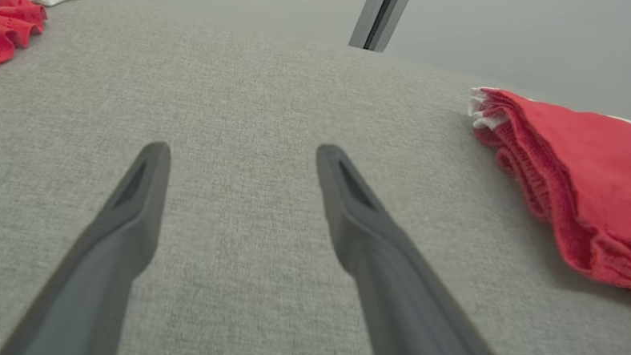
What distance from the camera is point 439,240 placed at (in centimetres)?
21.7

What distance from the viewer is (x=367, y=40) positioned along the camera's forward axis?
2.423 feet

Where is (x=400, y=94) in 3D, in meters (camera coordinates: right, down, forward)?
(0.070, -0.070, 0.332)

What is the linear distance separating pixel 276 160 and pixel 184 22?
194 mm

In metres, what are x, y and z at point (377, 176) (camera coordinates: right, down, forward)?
(0.036, -0.001, 0.238)

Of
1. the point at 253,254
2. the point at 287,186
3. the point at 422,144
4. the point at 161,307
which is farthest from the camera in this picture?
the point at 422,144

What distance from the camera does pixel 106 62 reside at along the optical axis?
0.801 feet

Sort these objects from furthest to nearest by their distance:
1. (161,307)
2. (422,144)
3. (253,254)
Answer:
(422,144), (253,254), (161,307)

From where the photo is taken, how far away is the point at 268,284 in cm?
17.0

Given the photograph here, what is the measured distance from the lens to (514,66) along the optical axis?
2.559 ft

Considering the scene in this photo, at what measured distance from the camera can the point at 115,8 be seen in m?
0.319

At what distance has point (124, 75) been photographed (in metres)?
0.238

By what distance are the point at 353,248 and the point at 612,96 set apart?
3.214 feet

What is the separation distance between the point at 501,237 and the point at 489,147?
92mm

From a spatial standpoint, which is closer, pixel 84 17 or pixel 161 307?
pixel 161 307

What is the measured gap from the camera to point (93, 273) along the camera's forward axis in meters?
0.065

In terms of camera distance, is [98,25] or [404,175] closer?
[404,175]

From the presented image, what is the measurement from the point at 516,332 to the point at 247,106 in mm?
185

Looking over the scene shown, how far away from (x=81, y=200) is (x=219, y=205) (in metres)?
0.063

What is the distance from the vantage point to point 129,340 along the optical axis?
13.8 centimetres

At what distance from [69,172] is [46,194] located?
15 millimetres

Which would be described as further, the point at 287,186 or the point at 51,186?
the point at 287,186

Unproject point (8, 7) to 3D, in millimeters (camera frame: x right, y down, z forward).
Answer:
(-222, -122, 239)
